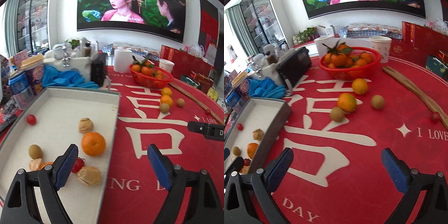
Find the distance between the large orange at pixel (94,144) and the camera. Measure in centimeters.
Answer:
14.1
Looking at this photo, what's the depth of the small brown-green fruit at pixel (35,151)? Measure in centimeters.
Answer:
12.7
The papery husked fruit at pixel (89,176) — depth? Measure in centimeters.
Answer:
11.0
